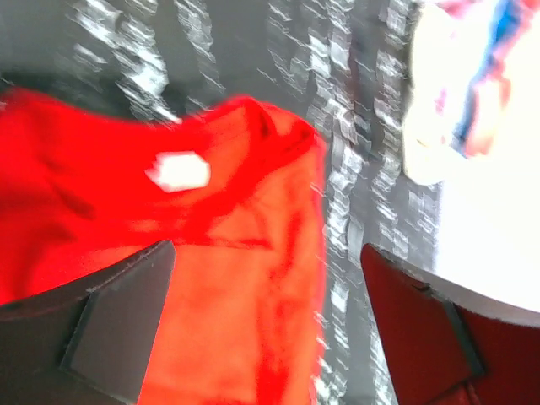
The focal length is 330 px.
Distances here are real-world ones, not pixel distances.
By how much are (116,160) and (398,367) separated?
0.520ft

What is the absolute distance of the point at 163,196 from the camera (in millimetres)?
193

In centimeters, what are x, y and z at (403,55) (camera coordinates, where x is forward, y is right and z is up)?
(40.2, 16.3, 18.5)

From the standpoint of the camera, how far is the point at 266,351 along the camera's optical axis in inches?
11.25

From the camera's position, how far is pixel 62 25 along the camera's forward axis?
14.9 centimetres

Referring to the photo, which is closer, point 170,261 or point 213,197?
point 170,261

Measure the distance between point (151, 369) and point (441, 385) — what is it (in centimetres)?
18.1

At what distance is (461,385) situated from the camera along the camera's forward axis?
72 millimetres

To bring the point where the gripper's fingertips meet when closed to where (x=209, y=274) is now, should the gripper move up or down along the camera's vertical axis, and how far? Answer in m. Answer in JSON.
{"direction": "down", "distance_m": 0.028}

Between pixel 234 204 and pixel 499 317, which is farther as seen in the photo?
pixel 234 204

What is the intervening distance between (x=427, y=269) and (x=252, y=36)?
0.53 metres

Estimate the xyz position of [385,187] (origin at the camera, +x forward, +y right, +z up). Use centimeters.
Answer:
(41.8, 14.5, 2.3)

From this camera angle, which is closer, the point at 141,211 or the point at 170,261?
the point at 170,261

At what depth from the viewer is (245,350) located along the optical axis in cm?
26.6

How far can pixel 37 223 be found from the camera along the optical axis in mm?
150

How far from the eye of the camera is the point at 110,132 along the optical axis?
0.17 metres

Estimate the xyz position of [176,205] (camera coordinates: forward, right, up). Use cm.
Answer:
(20.1, -5.8, 0.0)

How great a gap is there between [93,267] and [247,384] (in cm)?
17.1

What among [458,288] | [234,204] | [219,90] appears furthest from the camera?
[234,204]

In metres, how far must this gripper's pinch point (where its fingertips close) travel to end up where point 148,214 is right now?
0.08

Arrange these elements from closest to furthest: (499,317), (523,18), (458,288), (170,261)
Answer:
(499,317)
(458,288)
(170,261)
(523,18)

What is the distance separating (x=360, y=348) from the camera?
0.44 meters

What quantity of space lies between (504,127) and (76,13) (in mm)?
452

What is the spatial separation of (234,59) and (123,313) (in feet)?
0.59

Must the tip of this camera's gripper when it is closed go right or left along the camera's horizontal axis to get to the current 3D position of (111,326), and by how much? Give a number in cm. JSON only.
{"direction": "left", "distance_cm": 4.2}

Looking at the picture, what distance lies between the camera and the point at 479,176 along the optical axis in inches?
25.17

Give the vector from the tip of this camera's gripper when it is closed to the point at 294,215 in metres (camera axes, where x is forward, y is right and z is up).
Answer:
(0.137, 0.022, 0.011)
